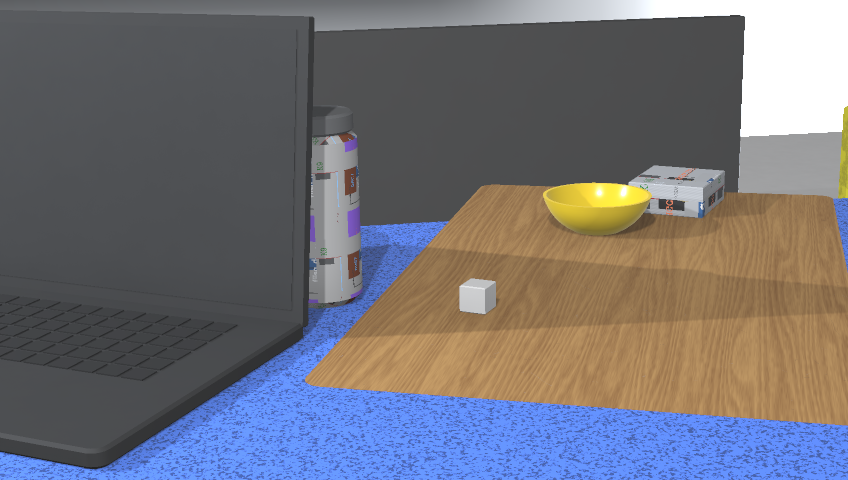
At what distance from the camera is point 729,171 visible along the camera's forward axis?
1.59 metres

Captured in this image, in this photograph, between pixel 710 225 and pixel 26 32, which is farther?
pixel 710 225

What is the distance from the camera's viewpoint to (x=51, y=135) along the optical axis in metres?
0.97

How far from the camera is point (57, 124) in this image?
0.97 meters

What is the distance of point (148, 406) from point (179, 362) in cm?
7.3

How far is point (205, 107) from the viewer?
91.8cm

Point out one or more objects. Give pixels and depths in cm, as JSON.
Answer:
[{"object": "box", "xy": [681, 190], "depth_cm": 120.7}, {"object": "bowl", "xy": [597, 197], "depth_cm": 121.1}]

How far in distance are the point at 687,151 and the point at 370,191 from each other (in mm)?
385

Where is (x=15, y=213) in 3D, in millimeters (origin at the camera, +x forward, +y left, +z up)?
(998, 311, 20)

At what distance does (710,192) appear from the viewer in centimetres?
122.3

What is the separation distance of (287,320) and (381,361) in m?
0.09

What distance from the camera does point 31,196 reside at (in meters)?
0.99

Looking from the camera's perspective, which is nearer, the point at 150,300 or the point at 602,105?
the point at 150,300

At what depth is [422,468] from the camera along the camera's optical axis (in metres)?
0.71

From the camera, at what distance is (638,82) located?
1.54 metres

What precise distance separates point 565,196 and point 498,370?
390 millimetres

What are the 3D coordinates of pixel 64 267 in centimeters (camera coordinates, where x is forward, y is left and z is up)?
(98.4, 27.0, -2.1)

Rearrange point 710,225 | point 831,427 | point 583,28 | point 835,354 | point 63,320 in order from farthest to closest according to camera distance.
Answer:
point 583,28 → point 710,225 → point 63,320 → point 835,354 → point 831,427
